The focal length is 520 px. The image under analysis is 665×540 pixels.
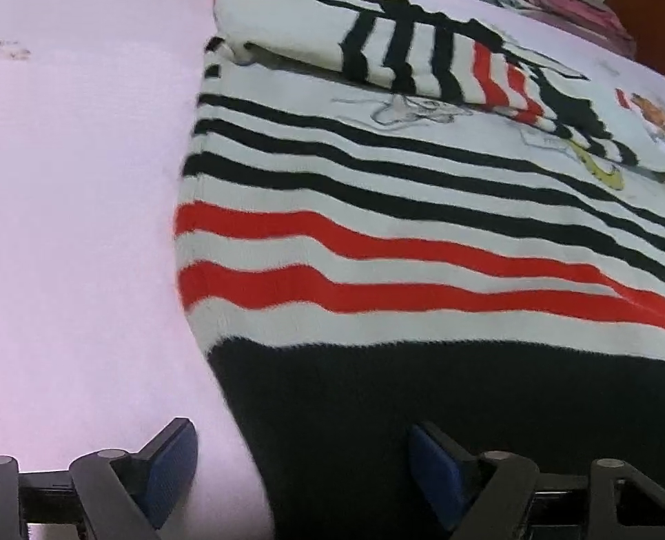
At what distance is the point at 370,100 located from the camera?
13.17 inches

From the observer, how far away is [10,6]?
0.32m

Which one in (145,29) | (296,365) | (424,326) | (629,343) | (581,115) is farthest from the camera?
(581,115)

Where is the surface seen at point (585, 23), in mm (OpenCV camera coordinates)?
(679, -669, 1149)

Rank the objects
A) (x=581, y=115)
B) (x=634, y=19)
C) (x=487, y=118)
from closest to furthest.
(x=487, y=118), (x=581, y=115), (x=634, y=19)

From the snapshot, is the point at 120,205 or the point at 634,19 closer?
the point at 120,205

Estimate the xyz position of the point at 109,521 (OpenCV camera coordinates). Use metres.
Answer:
(-0.036, 0.040, 0.070)

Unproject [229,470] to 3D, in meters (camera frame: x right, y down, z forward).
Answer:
(-0.031, 0.060, 0.145)

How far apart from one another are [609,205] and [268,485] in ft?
1.04

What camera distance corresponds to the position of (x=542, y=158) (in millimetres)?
352

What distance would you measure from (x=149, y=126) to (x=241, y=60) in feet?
0.34

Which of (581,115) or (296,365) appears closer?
(296,365)

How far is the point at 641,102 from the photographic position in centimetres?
62.0

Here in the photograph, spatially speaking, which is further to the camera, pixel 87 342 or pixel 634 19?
pixel 634 19

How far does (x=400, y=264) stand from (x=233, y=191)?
0.266ft

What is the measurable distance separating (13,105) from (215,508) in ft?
0.78

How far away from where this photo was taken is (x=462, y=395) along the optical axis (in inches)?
7.25

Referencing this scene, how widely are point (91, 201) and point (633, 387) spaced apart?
0.851 ft

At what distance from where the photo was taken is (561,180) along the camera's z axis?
341mm

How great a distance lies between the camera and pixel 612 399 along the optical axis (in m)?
0.20

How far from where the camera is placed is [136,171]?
22.3 centimetres

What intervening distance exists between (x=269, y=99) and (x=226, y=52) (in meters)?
0.06

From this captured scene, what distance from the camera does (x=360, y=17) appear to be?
436mm
